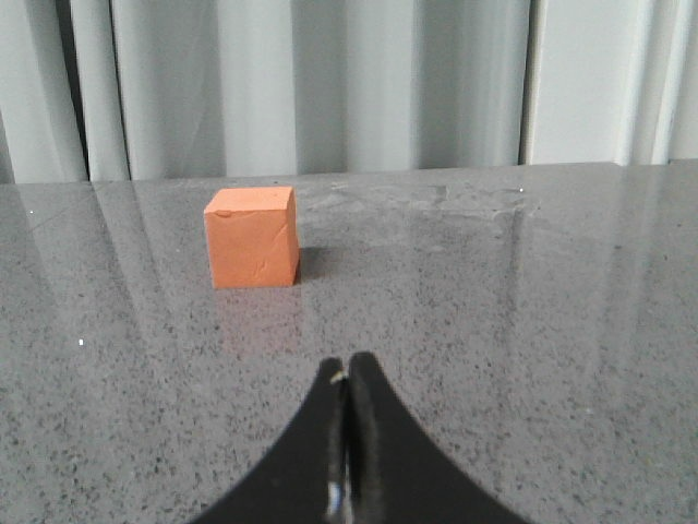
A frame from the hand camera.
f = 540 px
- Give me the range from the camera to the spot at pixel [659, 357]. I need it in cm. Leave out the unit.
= 30.1
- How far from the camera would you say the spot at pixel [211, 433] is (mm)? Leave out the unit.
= 254
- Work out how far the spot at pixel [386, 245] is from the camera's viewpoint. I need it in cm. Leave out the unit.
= 47.5
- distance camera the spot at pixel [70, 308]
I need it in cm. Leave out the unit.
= 38.4
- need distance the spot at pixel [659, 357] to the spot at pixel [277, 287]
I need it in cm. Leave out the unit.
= 24.9
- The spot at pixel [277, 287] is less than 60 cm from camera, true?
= yes
